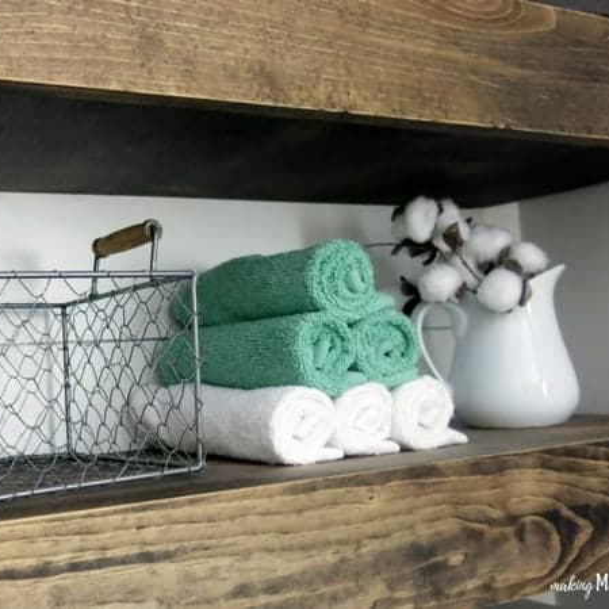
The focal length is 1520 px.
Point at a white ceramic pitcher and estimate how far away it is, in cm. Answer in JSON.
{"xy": [509, 360], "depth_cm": 141.9}
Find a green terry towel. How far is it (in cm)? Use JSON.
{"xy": [268, 353], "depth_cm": 124.7}
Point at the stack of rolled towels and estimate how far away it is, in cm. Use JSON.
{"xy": [295, 366], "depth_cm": 122.2}
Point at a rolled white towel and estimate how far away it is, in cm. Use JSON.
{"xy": [242, 422], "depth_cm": 121.9}
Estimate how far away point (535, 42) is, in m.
1.23
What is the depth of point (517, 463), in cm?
116.5
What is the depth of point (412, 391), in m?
1.28
